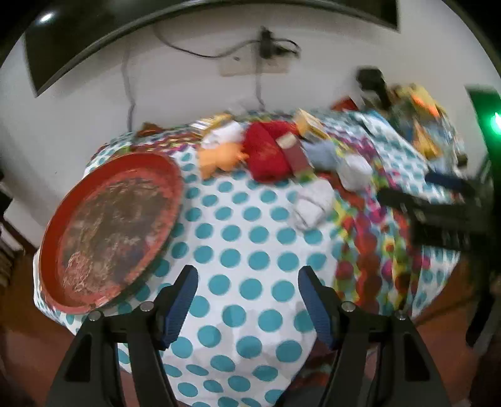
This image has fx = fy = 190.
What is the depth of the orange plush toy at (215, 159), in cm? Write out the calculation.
True size ≈ 7.0 cm
Edge pixels: (198, 165), (241, 151)
Size in pixels = sqrt((241 - 198)^2 + (165 - 151)^2) = 45 px
Depth = focal length * true size / size in pixels = 190 * 7.0 / 45 = 29.6 cm
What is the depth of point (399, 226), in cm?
21.5
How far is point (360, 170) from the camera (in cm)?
23.7
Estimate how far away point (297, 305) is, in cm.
17.6
